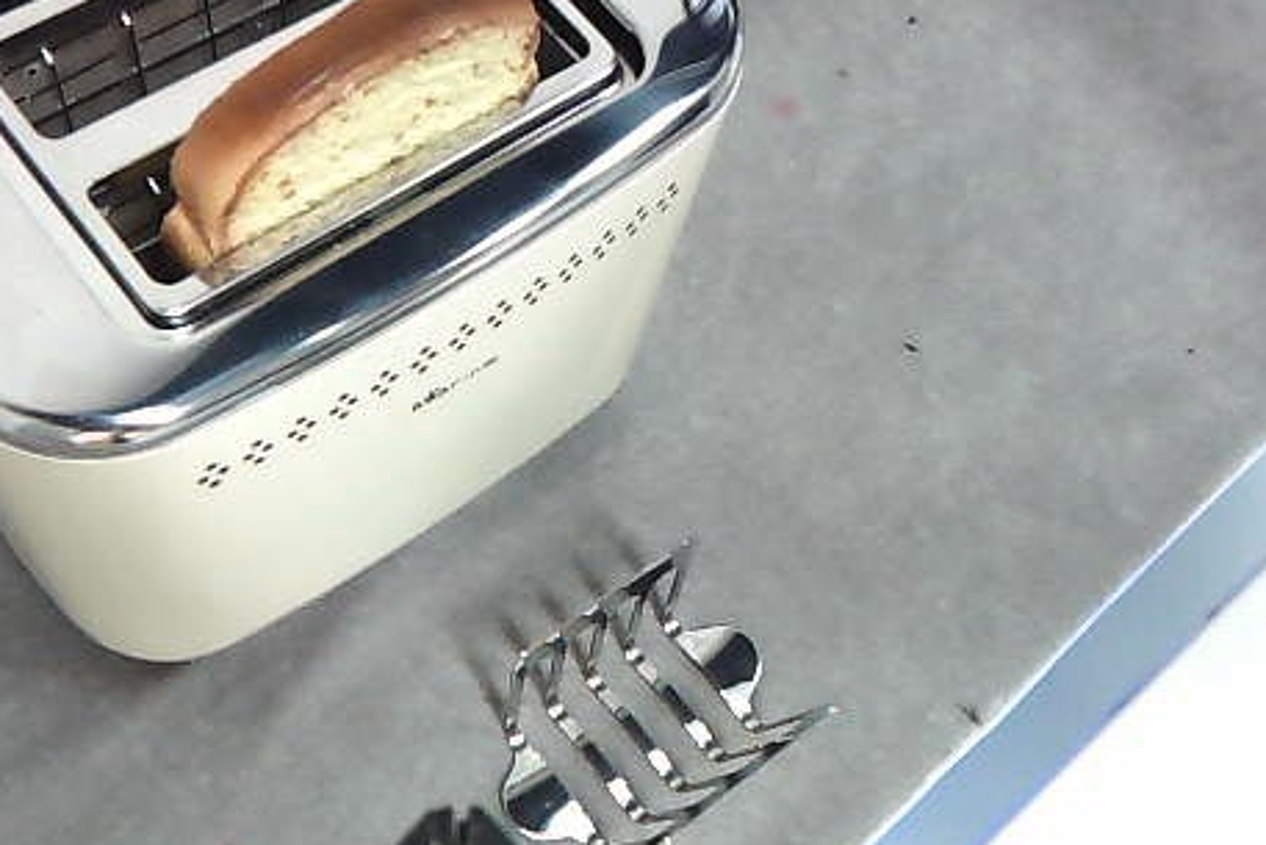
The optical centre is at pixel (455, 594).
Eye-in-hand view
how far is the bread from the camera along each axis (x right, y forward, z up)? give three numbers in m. -0.007, 0.305, 0.129
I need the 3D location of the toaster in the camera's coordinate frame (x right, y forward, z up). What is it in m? -0.062, 0.310, 0.036
